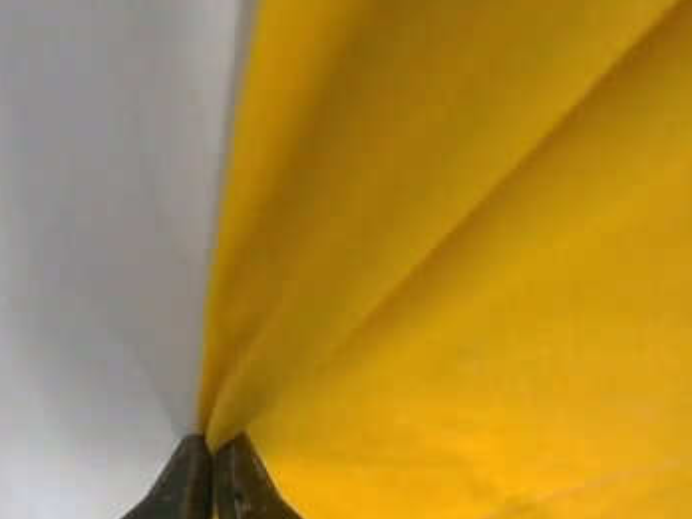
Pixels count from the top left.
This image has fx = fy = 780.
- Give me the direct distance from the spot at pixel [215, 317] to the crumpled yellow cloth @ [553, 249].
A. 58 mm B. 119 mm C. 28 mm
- A. 58 mm
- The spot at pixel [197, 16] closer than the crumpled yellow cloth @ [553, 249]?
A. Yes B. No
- A. Yes
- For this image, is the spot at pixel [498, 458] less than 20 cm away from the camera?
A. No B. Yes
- B. Yes
